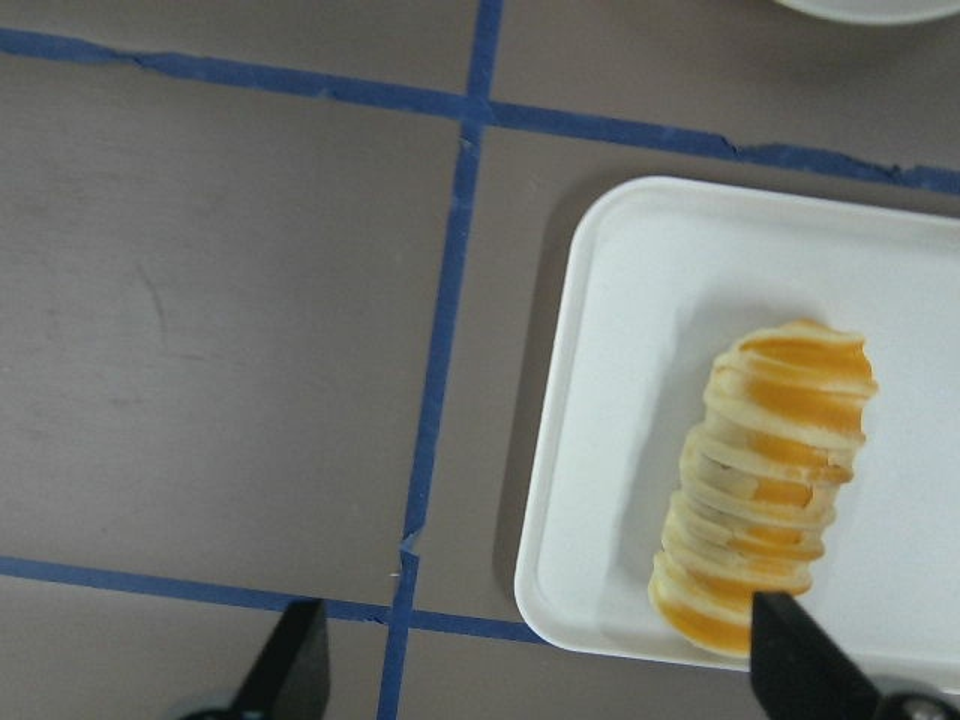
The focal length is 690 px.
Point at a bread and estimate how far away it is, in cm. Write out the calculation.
Position in the image: (768, 458)
Edges: (706, 647), (814, 322)
Apparent span = √((814 - 706)² + (647 - 322)²) = 342 px
Physical span ≈ 14.5 cm
Distance from the camera = focal length · physical span / apparent span = 690 · 14.5 / 342 = 29.3 cm
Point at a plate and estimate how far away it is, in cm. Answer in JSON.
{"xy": [684, 266], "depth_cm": 30.1}
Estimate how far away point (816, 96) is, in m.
0.29
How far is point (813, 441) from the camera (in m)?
0.28
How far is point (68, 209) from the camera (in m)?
0.30
